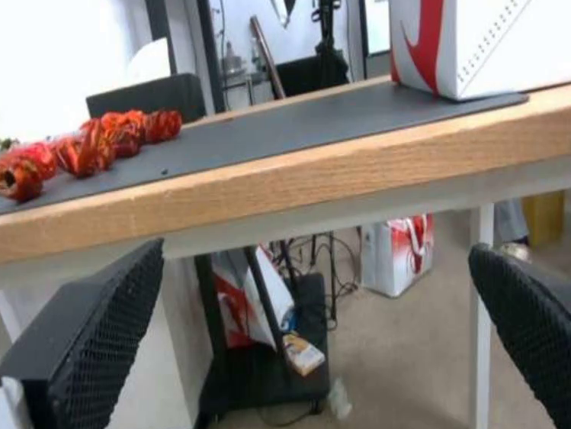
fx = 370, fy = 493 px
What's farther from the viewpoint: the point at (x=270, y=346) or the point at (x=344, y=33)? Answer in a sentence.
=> I'd go with the point at (x=344, y=33).
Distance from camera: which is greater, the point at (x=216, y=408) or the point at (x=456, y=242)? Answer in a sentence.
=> The point at (x=456, y=242) is further.
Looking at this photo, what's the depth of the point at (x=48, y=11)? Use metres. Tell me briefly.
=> About 0.87 m.
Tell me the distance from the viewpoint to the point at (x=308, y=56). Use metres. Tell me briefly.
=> 2.79 m, roughly.
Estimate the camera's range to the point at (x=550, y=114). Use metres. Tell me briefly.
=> 0.21 m, roughly.
